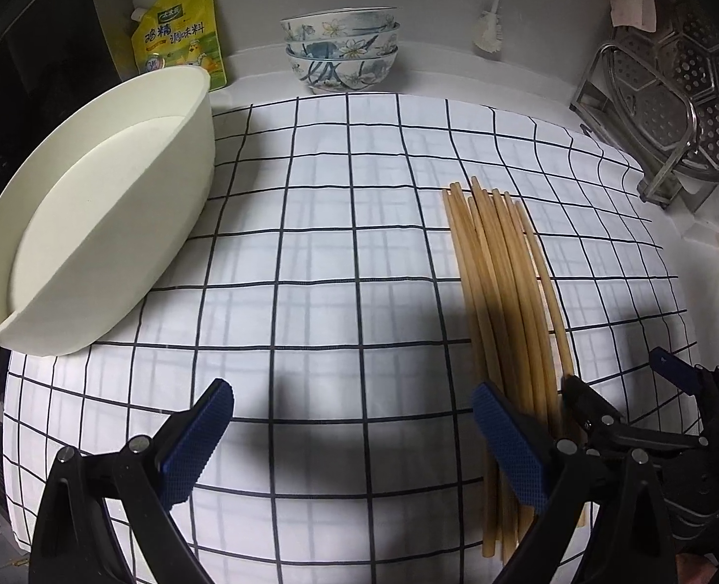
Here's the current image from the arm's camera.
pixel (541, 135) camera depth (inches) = 9
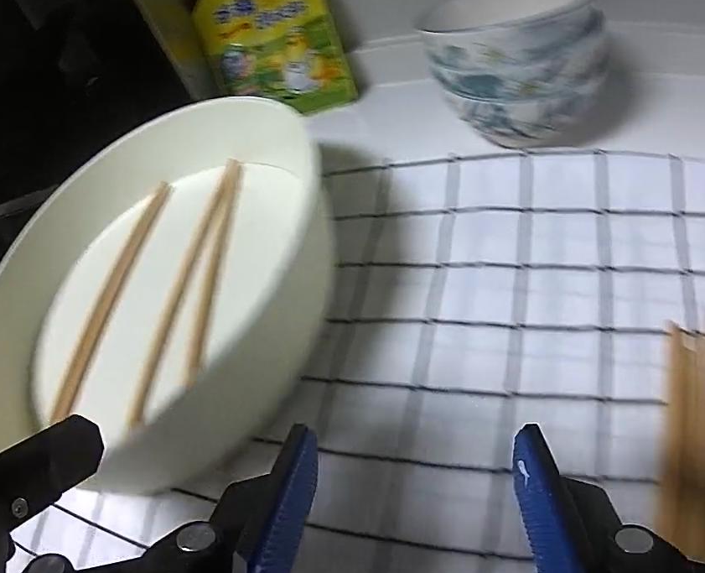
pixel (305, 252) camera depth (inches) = 10
